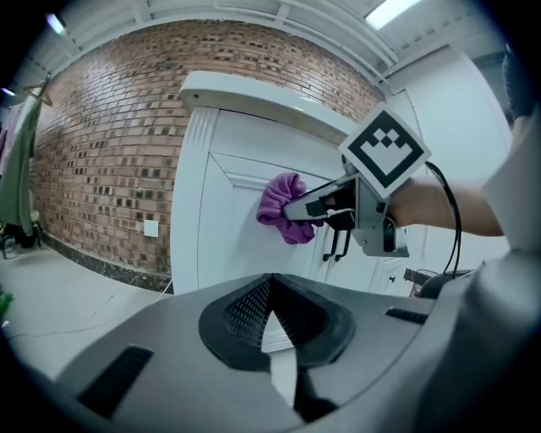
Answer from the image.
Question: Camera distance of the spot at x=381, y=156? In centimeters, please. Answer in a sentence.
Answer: The spot at x=381, y=156 lies at roughly 8.3 cm from the camera.

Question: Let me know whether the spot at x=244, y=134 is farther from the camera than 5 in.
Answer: Yes

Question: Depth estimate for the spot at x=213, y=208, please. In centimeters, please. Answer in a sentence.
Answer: From where the picture was taken, the spot at x=213, y=208 is about 20.5 cm away.

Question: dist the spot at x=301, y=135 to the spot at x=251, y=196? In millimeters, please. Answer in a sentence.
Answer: The actual distance between the spot at x=301, y=135 and the spot at x=251, y=196 is close to 165 mm.

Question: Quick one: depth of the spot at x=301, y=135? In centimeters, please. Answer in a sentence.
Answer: The spot at x=301, y=135 lies at roughly 23.9 cm from the camera.

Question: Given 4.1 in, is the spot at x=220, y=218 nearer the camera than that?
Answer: No

